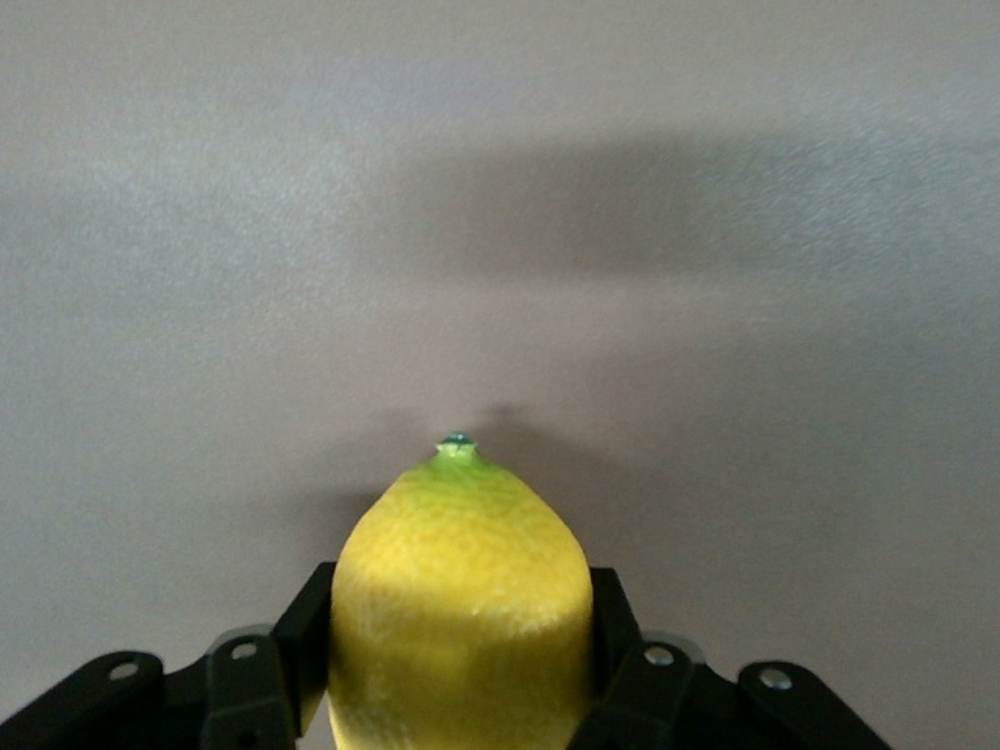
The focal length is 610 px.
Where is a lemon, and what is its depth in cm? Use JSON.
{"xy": [463, 597], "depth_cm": 11.9}
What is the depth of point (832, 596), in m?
0.18
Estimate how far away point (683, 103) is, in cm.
14.3
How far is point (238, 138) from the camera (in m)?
0.14
